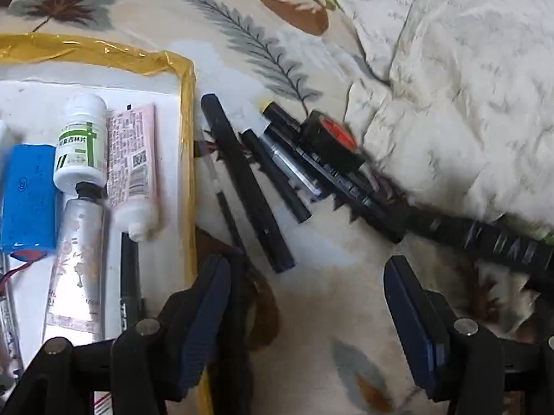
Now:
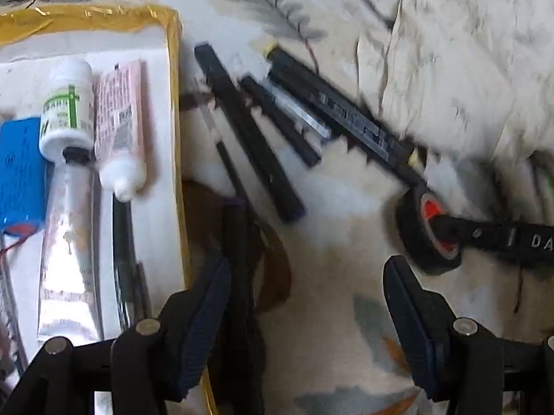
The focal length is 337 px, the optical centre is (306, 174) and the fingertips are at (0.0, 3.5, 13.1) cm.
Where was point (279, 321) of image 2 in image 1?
[266, 359]
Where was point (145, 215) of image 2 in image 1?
[152, 256]
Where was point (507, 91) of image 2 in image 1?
[480, 156]
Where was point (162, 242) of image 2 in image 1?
[166, 282]
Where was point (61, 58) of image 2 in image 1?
[75, 88]
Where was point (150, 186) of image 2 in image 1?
[159, 230]
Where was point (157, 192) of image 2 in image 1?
[165, 236]
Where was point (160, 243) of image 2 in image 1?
[165, 283]
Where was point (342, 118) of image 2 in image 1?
[332, 175]
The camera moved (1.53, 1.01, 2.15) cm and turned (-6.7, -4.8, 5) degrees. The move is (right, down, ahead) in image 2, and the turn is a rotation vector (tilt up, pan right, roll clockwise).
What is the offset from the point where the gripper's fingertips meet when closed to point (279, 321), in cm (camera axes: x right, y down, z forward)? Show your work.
Match in image 1: (266, 359)
Lens distortion: large, but it mostly cancels out here
Corrected for the turn = (266, 359) rotated by (6.7, 4.8, -5) degrees = (309, 311)
Shift in x = 309 - 279 = 30 px
Pixels from centre = 309 - 306 = 3 px
Depth = (focal length · move right - pixels from centre · move ahead) / shift = (337 · 1.53 - 3 · 2.15) / 30 = (515.61 - 6.45) / 30 = 509.16 / 30 = 17.0 cm
Right of the camera ≈ -1.5 cm
Down from the camera ≈ 8.0 cm
From the fingertips = (right, down, depth) - fingertips = (-1.5, 8.0, 17.0) - (0.0, 3.5, 13.1) = (-1.5, 4.5, 3.9) cm
Would the fingertips close on that exact spot? no
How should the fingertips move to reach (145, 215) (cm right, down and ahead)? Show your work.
Match in image 1: (152, 256)
Lens distortion: large, but it mostly cancels out here
Corrected for the turn = (152, 256) rotated by (6.7, 4.8, -5) degrees = (194, 224)
Shift in x = 194 - 145 = 49 px
Pixels from centre = 194 - 306 = -112 px
Depth = (focal length · move right - pixels from centre · move ahead) / shift = (337 · 1.53 - (-112) · 2.15) / 49 = (515.61 - (-240.8)) / 49 = 756.41 / 49 = 15.4 cm
Right of the camera ≈ -8.0 cm
Down from the camera ≈ 2.1 cm
From the fingertips = (right, down, depth) - fingertips = (-8.0, 2.1, 15.4) - (0.0, 3.5, 13.1) = (-8.0, -1.4, 2.3) cm
Would the fingertips close on that exact spot? no
